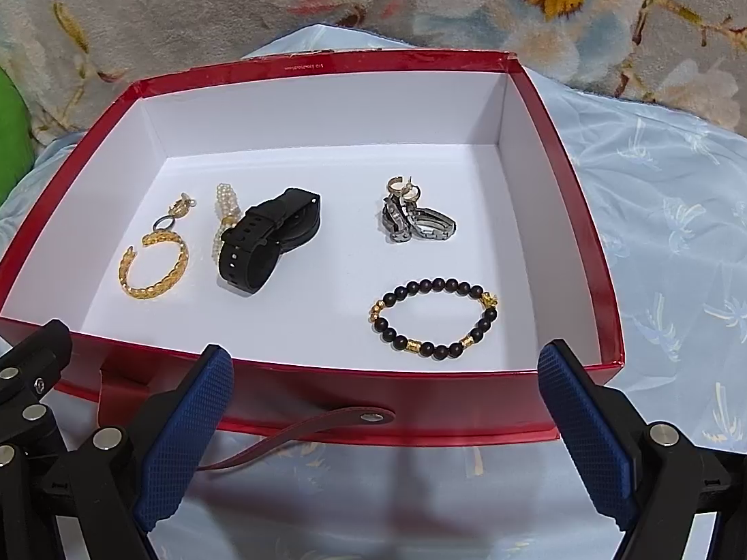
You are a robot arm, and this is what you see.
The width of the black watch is 3.7cm.
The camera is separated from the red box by 15.5cm.
